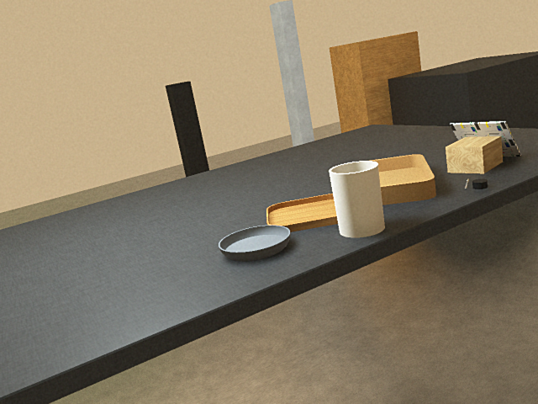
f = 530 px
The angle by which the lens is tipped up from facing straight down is 75°.
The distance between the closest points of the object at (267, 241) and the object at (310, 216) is 0.01m.
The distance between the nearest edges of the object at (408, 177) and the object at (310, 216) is 0.02m.
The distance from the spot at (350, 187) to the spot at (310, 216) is 0.17m.
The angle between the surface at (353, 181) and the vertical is 1°.
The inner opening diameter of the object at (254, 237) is 0.11m.
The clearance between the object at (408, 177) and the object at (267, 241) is 0.18m.
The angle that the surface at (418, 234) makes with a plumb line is 0°.
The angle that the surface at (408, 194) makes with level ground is 90°.
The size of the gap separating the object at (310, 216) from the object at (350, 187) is 0.02m.
